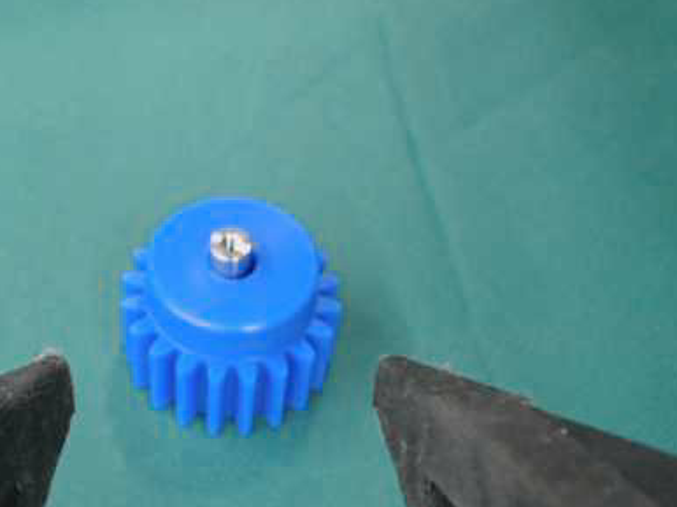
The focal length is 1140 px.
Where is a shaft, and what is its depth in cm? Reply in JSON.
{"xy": [230, 249], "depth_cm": 31.8}
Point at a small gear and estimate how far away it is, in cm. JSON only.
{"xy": [230, 320], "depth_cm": 31.2}
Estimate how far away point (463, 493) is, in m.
0.119
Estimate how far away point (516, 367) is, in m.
0.358
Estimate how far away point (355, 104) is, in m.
0.423
